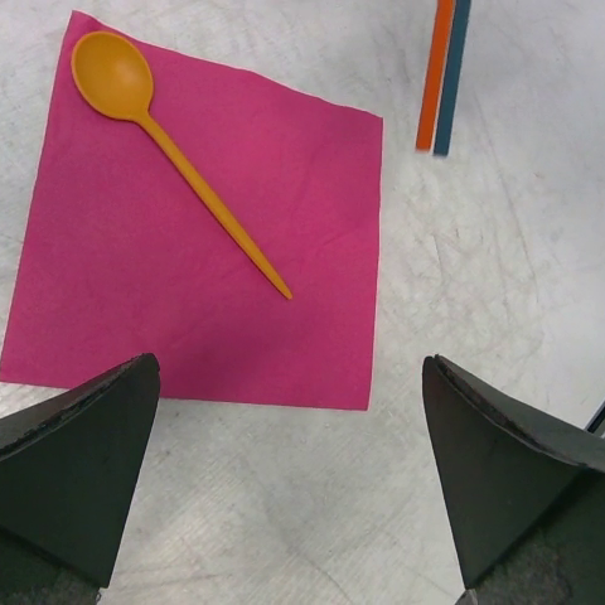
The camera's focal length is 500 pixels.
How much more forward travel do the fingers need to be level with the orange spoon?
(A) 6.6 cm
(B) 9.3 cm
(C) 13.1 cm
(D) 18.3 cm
D
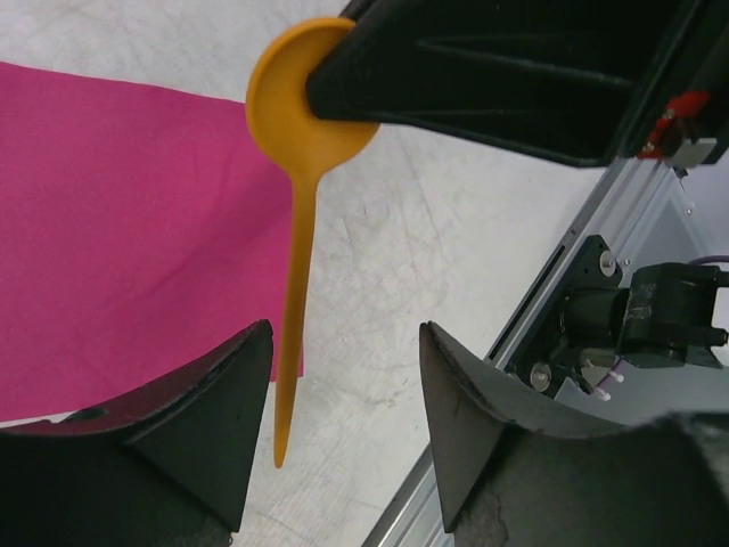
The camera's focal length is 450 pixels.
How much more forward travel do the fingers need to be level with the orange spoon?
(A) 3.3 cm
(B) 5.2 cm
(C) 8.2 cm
A
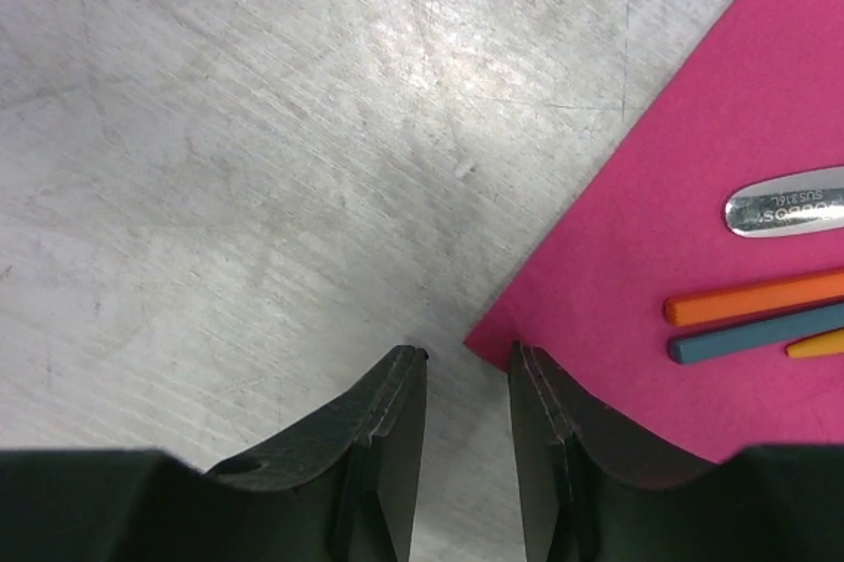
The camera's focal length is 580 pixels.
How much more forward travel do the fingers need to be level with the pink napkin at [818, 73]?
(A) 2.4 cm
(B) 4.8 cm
B
